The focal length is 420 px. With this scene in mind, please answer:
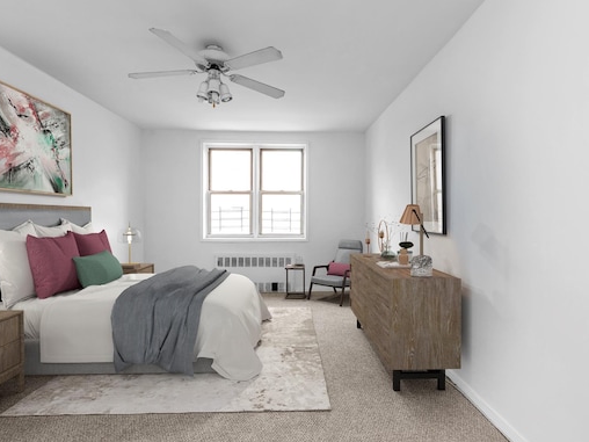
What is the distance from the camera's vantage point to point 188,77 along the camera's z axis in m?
4.21

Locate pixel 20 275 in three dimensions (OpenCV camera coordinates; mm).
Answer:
(-2196, 439, 3378)

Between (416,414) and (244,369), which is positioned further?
(244,369)

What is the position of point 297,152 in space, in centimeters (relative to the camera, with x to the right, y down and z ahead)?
(5, -115, 700)

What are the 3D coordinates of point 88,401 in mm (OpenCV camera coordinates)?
(-1398, 1232, 2837)

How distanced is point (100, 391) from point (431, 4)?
352 centimetres

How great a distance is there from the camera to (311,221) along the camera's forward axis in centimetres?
689

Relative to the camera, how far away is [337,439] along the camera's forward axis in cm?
232

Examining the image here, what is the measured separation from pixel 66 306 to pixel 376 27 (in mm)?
3176

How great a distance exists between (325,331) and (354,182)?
3077 mm

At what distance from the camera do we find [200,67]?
3.39 meters

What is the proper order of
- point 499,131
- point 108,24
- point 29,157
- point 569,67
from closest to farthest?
point 569,67, point 499,131, point 108,24, point 29,157

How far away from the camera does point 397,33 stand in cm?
315

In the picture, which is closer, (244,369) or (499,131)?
(499,131)

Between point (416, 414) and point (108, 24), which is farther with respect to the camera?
point (108, 24)

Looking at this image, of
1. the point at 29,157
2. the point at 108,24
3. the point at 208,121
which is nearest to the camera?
the point at 108,24

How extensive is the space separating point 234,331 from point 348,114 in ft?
11.6

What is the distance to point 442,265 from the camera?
3.44 m

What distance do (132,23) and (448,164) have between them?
259 cm

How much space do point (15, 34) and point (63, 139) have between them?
51.0 inches

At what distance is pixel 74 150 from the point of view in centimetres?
471

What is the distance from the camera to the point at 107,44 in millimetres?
3435

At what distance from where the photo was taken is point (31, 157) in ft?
12.8
